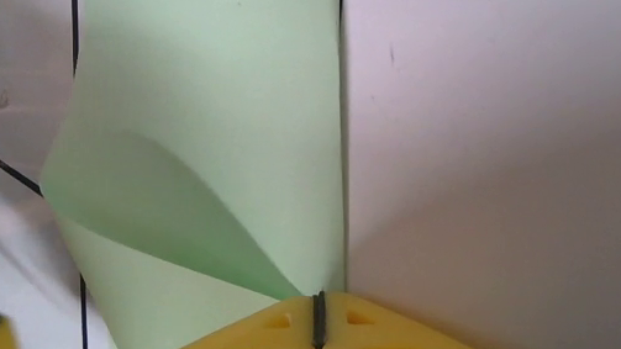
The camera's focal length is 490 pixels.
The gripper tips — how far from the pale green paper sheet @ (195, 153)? Roughly 51 millimeters
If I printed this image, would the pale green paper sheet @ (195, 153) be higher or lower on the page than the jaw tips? Higher
